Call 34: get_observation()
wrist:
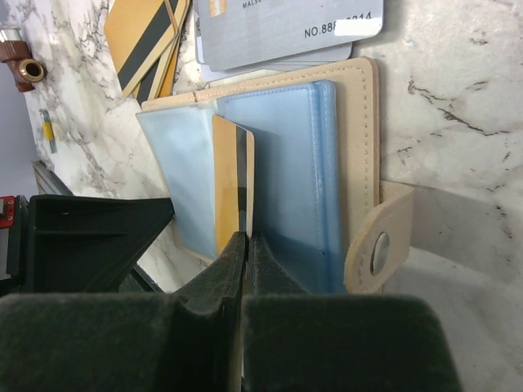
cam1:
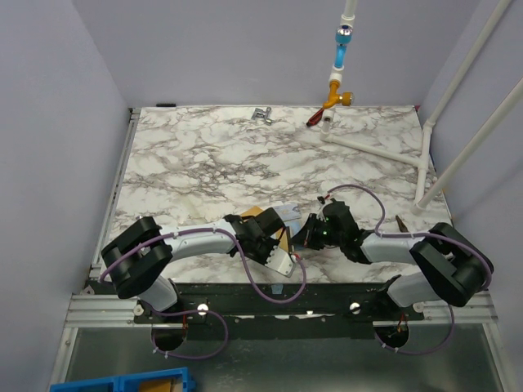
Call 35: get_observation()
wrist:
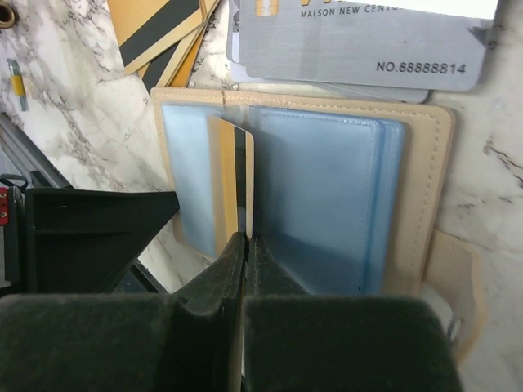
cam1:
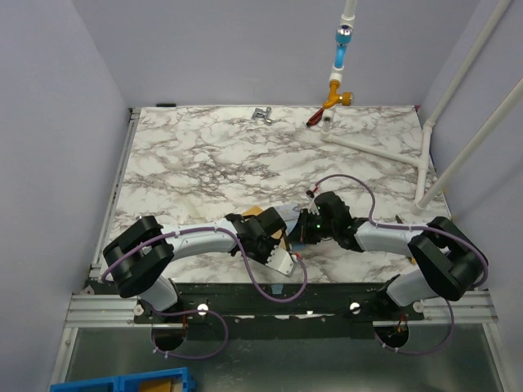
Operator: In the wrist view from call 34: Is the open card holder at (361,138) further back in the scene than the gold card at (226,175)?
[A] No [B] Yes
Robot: [A]
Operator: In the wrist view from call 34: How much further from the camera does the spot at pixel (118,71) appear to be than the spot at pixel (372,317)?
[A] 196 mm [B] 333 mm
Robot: [A]
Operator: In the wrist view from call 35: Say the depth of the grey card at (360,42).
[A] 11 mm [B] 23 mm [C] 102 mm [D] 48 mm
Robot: [C]
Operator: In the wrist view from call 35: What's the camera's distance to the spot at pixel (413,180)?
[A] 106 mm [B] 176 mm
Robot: [A]
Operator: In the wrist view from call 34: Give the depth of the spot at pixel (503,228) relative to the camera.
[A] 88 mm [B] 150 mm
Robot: [A]
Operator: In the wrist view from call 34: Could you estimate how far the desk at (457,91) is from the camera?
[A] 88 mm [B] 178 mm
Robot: [A]
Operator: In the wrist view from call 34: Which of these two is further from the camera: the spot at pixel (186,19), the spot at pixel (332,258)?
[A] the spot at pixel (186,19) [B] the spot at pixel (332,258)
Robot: [A]
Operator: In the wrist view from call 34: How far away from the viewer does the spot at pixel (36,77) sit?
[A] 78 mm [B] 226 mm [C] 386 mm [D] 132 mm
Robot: [C]
